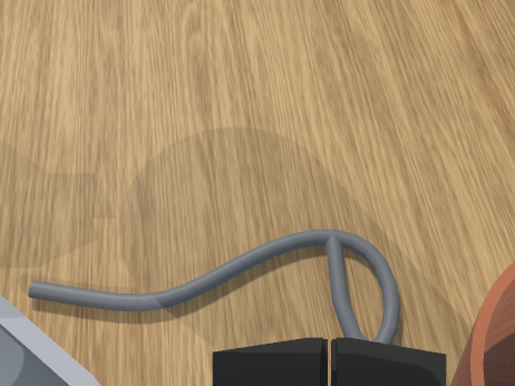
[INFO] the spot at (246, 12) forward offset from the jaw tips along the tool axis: 20.3 cm
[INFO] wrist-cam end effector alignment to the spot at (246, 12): Left by 4.8 cm, up by 12.0 cm
